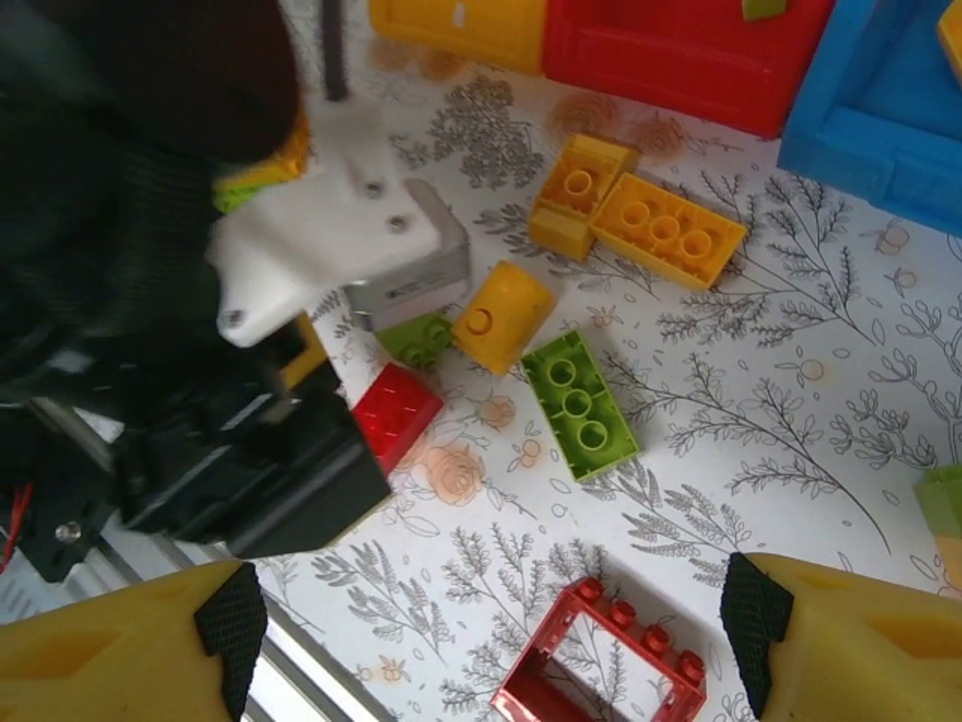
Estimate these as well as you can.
Q1. To set a sponge in the same half of the image as the orange-yellow flame-printed plastic brick at (642,221), should the robot put it in the left or right half?
A1. right

Q2. A stop to keep the orange-yellow flame-printed plastic brick at (642,221) from being dragged toward the gripper should go on which side of the orange-yellow flame-printed plastic brick at (642,221), left or right, in the camera's view?
A2. left

